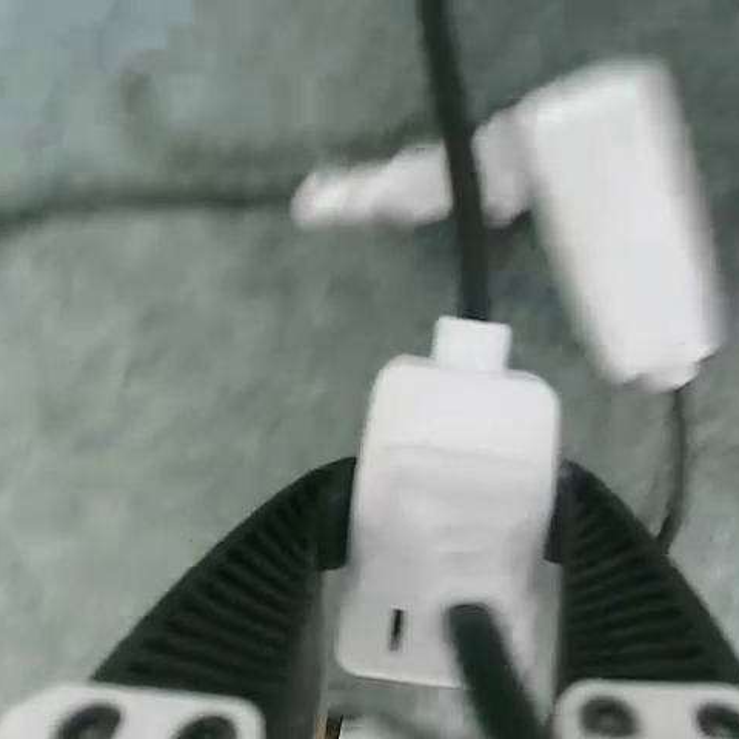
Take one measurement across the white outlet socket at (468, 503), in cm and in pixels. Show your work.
Real size: about 3.2 cm
Edge pixels: (353, 497), (553, 508)
Size in the image = sqrt((553 - 353)^2 + (508 - 497)^2) = 200 px
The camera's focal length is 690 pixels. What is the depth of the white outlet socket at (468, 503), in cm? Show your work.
Distance from the camera = focal length * real size / size in the image = 690 * 3.2 / 200 = 11.0 cm
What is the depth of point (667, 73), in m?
0.127
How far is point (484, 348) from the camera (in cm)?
11.2
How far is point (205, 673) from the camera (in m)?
0.082
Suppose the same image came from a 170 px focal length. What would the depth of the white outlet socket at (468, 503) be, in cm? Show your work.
Distance from the camera = focal length * real size / size in the image = 170 * 3.2 / 200 = 2.7 cm
